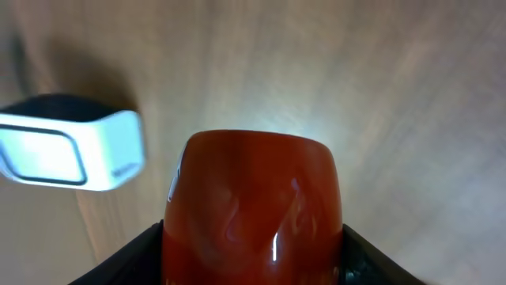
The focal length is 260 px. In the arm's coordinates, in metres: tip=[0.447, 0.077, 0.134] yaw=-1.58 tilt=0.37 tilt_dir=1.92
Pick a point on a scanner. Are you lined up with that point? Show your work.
Scanner: at (71, 150)
Going straight down, the gripper lands at: (310, 98)
Error right in the image ≈ -0.215 m
Error up in the image ≈ -0.060 m
Image right, in the arm's axes = (cos(yaw), sin(yaw)) = (cos(-1.58), sin(-1.58)) = (-0.009, -1.000)
Image up, in the arm's axes = (-sin(yaw), cos(yaw)) = (1.000, -0.009)
Move = error right * image right + error up * image up = -0.215 * (-0.009, -1.000) + (-0.060) * (1.000, -0.009) = (-0.058, 0.216) m
New position = tip + move = (0.447, 0.077) + (-0.058, 0.216) = (0.389, 0.293) m
Distance to move = sqrt((-0.058)^2 + 0.216^2) = 0.224 m
Lined up (within 0.02 m)? 0.224 >= 0.02, so no
